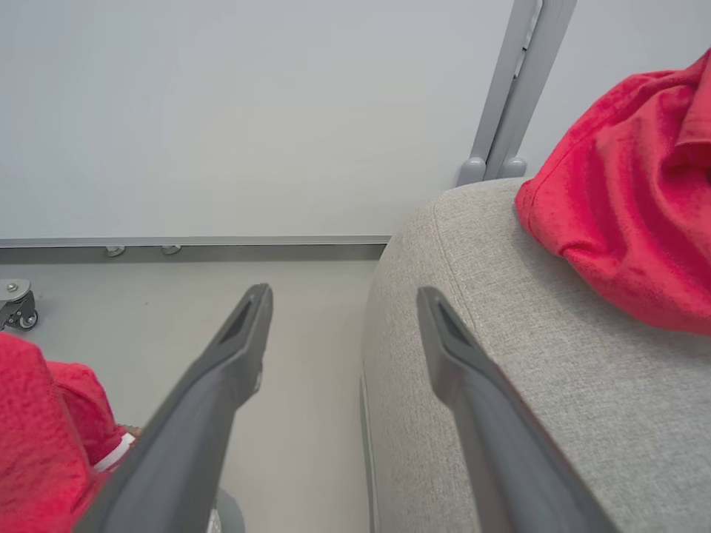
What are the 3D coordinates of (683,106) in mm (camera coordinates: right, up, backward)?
(173, 85, -195)

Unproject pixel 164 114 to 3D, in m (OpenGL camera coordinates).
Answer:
(-0.272, 0.218, -0.496)

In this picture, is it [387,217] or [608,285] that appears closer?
[608,285]

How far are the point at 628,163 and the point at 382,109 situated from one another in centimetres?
38.6

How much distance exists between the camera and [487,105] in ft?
1.773

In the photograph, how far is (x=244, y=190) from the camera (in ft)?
1.940

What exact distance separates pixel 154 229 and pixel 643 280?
671 millimetres

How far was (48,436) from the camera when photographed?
7.39 inches

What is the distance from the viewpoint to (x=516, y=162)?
594 mm

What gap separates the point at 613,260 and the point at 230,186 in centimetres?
53.5

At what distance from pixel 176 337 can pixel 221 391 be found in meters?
0.573

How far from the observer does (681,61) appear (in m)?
0.517

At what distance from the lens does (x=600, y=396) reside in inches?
6.88

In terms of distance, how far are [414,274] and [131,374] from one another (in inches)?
18.71

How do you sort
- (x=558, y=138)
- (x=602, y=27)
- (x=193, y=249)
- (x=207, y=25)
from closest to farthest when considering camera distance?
(x=207, y=25) → (x=602, y=27) → (x=558, y=138) → (x=193, y=249)

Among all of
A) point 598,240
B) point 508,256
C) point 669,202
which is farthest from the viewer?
point 508,256

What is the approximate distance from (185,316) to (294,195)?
0.281 metres

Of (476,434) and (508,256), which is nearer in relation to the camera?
(476,434)

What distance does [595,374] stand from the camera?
0.598 feet

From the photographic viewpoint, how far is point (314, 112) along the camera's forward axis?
1.702 feet

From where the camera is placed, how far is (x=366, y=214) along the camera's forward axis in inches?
25.48

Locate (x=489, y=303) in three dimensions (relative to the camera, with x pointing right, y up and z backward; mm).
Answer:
(83, -23, -230)

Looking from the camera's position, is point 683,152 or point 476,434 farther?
point 683,152
